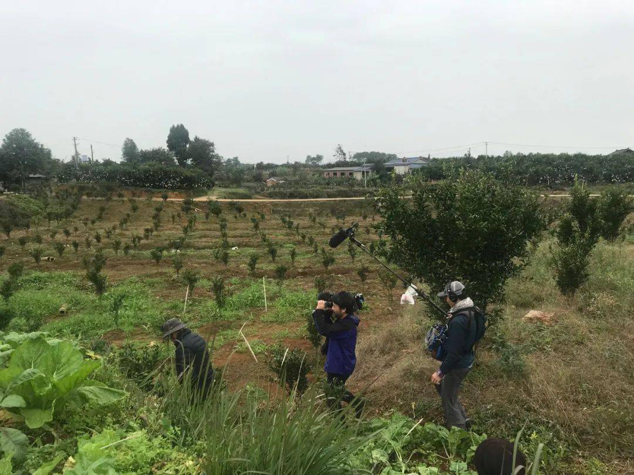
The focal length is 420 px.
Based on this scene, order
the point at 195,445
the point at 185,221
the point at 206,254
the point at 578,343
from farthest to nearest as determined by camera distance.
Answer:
the point at 185,221 → the point at 206,254 → the point at 578,343 → the point at 195,445

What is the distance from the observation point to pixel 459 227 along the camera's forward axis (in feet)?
15.0

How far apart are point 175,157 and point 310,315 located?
5061 cm

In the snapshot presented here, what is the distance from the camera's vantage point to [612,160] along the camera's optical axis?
4762 centimetres

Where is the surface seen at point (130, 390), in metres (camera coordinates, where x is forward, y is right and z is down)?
(2.28, -1.00, 0.82)

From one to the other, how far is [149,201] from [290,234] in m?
13.7

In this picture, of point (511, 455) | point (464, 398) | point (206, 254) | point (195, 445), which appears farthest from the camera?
point (206, 254)

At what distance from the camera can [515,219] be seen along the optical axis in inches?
183

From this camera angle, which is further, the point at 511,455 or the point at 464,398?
the point at 464,398

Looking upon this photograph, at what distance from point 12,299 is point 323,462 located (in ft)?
32.8

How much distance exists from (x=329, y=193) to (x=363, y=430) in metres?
36.4

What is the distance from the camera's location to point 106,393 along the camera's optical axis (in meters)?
1.86

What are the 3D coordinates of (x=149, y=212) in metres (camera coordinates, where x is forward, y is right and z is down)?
(26.69, -10.51, -1.57)

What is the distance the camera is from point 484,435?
351 cm

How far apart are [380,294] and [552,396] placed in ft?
20.3

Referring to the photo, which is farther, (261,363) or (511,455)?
(261,363)

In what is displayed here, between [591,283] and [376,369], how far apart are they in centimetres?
473

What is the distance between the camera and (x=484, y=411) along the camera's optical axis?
399 centimetres

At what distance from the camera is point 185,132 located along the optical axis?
2195 inches

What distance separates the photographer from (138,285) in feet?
35.1

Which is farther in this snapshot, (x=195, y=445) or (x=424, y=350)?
(x=424, y=350)

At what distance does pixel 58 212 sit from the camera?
73.7 ft

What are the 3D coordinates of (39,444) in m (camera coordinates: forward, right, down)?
(1.62, -1.06, 0.80)
